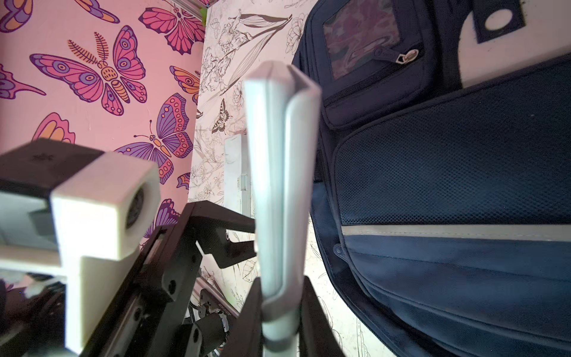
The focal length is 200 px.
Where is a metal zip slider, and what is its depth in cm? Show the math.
Pixel: (383, 53)
Edges: (372, 53), (417, 57)
Size in the image = sqrt((417 - 372)**2 + (57 - 53)**2) = 45 px
Actual size ~ 4.4 cm
Distance = focal length * actual size / size in the image = 200 * 4.4 / 45 = 19.6 cm
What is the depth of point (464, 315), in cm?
14.5
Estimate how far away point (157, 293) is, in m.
0.118
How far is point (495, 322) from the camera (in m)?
0.133
